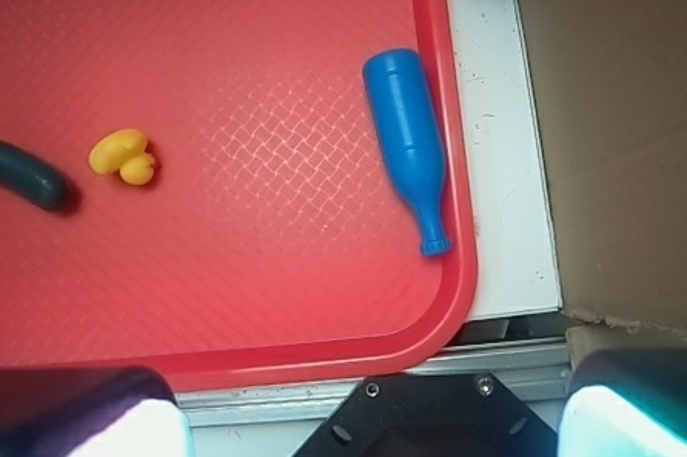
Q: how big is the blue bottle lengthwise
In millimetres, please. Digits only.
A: 115
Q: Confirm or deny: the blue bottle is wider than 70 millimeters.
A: No
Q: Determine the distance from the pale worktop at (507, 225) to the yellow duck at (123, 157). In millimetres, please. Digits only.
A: 226
